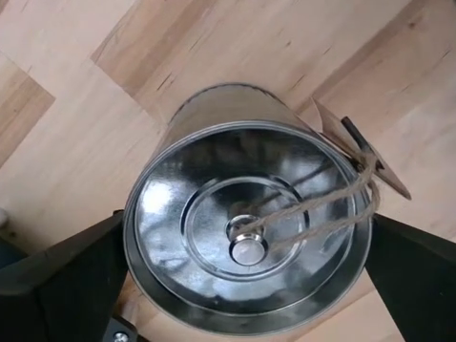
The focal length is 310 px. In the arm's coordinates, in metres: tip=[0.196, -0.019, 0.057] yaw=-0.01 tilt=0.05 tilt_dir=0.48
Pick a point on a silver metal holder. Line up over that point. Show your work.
Silver metal holder: at (241, 238)
Going straight down, the gripper lands at: (248, 227)
Error right in the picture ~ -0.004 m
Error up in the picture ~ 0.003 m
Picture right, in the arm's axes = (cos(yaw), sin(yaw)) = (cos(-0.01), sin(-0.01)) = (1.000, -0.010)
Picture up, in the arm's axes = (-sin(yaw), cos(yaw)) = (0.010, 1.000)
Move = error right * picture right + error up * picture up = -0.004 * (1.000, -0.010) + 0.003 * (0.010, 1.000) = (-0.004, 0.003) m
New position = tip + move = (0.196, -0.019) + (-0.004, 0.003) = (0.192, -0.016) m
Length of the move = sqrt((-0.004)**2 + 0.003**2) = 0.005 m
Lined up before the move (within 0.02 m)? 0.005 < 0.02, so yes
